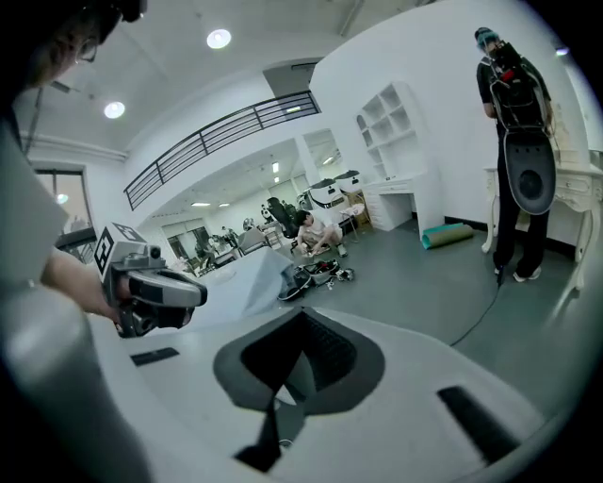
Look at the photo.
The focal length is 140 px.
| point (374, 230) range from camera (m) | 2.22 |
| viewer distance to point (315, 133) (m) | 3.11 |
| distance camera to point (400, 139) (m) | 1.51 |
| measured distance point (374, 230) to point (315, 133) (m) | 2.79 |
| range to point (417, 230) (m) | 1.63 |
